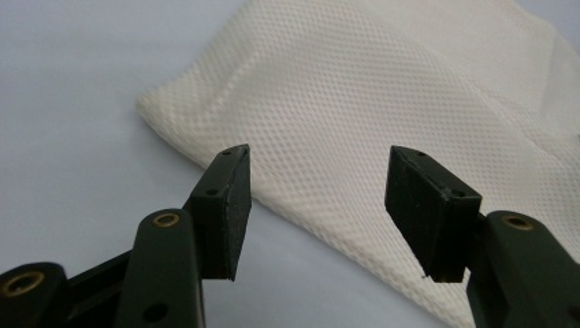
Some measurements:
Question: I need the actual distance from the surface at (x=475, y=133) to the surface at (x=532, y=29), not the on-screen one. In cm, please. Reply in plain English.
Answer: distance from the surface at (x=475, y=133) to the surface at (x=532, y=29) is roughly 22.1 centimetres

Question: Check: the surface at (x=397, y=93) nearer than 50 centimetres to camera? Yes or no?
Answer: yes

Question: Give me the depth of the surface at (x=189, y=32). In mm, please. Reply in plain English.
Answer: The range from the camera to the surface at (x=189, y=32) is 197 millimetres.

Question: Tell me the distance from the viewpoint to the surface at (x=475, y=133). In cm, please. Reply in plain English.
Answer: The z-distance from the camera to the surface at (x=475, y=133) is 24.1 centimetres.

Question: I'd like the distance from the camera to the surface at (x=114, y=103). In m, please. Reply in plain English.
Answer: In camera coordinates, the surface at (x=114, y=103) has a depth of 0.163 metres.

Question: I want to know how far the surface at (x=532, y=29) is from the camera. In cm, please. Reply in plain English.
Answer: In this image, the depth of the surface at (x=532, y=29) is roughly 35.0 centimetres.

